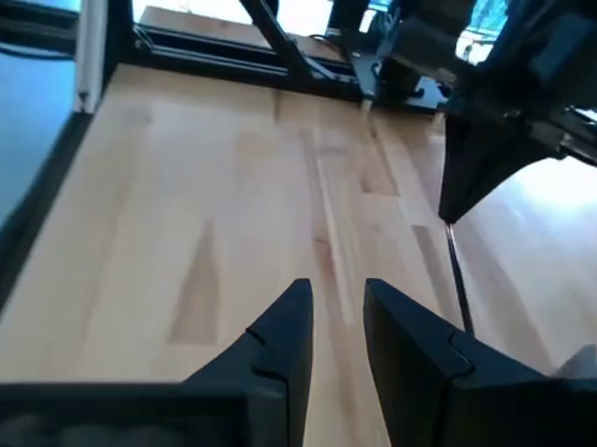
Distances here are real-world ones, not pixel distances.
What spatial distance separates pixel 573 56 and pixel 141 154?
34.1 centimetres

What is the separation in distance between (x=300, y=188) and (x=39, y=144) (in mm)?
240

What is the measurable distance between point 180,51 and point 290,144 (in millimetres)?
194

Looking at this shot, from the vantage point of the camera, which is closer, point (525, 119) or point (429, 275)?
point (525, 119)

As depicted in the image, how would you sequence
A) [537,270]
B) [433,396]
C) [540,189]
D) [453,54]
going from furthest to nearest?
1. [540,189]
2. [537,270]
3. [453,54]
4. [433,396]

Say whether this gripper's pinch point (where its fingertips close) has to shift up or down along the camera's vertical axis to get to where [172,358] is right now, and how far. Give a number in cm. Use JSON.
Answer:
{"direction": "down", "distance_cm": 6.8}

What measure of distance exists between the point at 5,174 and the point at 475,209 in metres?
0.45

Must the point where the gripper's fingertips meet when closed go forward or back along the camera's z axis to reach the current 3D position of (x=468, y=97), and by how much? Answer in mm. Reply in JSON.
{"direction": "forward", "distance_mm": 128}

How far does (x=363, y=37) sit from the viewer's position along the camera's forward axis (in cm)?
63.9

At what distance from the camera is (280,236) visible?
35.0 centimetres

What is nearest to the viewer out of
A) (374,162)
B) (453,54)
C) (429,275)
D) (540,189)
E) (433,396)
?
(433,396)

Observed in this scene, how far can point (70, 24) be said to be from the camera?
475 millimetres

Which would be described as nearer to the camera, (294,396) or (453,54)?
(294,396)

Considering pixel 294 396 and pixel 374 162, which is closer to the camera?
pixel 294 396

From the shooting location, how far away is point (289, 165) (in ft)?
1.38

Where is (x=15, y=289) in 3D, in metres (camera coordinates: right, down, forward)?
(-0.186, 0.044, 0.267)

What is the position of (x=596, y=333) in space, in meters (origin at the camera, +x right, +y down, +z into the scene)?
(0.267, 0.099, 0.353)

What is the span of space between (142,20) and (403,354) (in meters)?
0.61

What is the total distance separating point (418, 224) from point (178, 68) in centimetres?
33.9

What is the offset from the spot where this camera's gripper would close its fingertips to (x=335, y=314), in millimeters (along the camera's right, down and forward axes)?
(16, 51, 199)

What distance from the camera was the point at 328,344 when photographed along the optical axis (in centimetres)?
29.0

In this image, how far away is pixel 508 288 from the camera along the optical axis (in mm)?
367

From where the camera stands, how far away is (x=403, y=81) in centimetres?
53.6

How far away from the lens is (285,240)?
348mm

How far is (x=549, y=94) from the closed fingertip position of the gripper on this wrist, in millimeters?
182

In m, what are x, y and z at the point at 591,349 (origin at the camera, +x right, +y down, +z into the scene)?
(0.174, 0.075, 0.234)

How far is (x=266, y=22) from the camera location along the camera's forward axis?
459 mm
